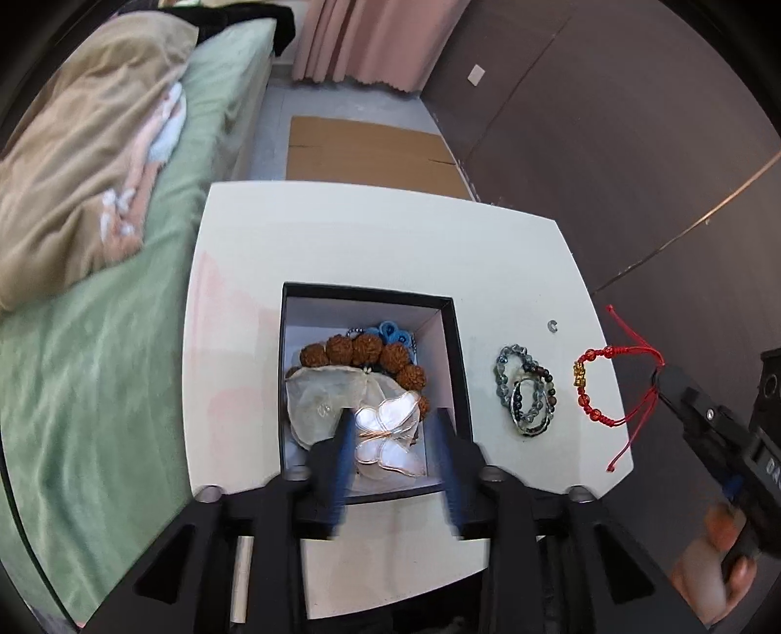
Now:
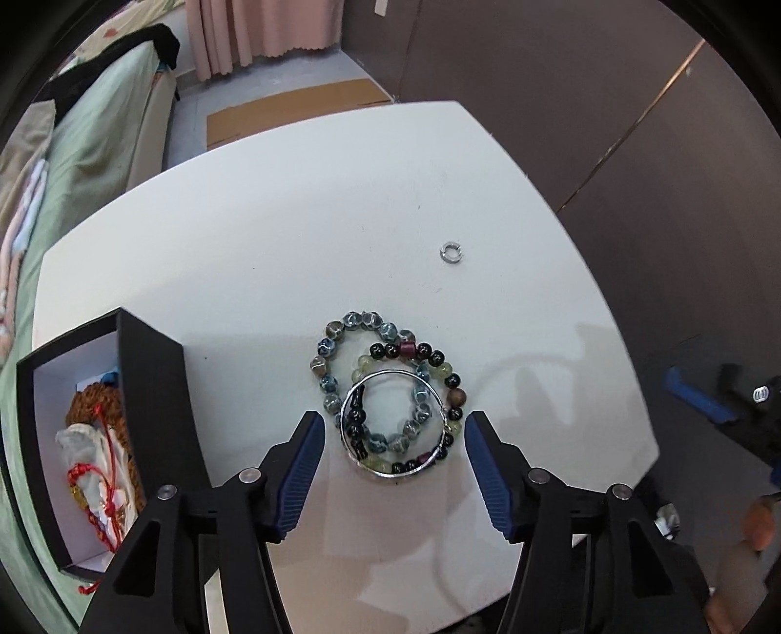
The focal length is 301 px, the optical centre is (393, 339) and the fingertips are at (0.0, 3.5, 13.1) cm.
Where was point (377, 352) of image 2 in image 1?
[526, 368]
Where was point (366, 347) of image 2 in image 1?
[519, 363]
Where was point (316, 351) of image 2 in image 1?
[496, 359]
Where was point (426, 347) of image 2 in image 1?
[547, 372]
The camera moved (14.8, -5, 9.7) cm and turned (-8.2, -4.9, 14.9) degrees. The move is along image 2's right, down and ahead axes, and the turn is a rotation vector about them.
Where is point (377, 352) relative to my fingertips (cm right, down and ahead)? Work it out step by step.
In image 1: (526, 368)
Lens distortion: too large to triangulate
Estimated depth ≈ 14.5 cm
Right of the camera = (x − centre x) × depth ÷ focal length = (377 − 393) × 14.5 ÷ 301 = -0.8 cm
Down from the camera = (y − centre y) × depth ÷ focal length = (352 − 339) × 14.5 ÷ 301 = 0.6 cm
From the fingertips = (right, down, depth) − fingertips = (-0.8, 0.6, 14.5) − (0.0, 3.5, 13.1) = (-0.8, -2.9, 1.4) cm
Between the fingers? no
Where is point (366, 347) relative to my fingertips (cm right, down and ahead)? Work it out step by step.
In image 1: (519, 363)
Lens distortion: too large to triangulate
Estimated depth ≈ 15.0 cm
Right of the camera = (x − centre x) × depth ÷ focal length = (366 − 393) × 15.0 ÷ 301 = -1.3 cm
Down from the camera = (y − centre y) × depth ÷ focal length = (347 − 339) × 15.0 ÷ 301 = 0.4 cm
From the fingertips = (right, down, depth) − fingertips = (-1.3, 0.4, 15.0) − (0.0, 3.5, 13.1) = (-1.3, -3.1, 1.9) cm
Between the fingers? no
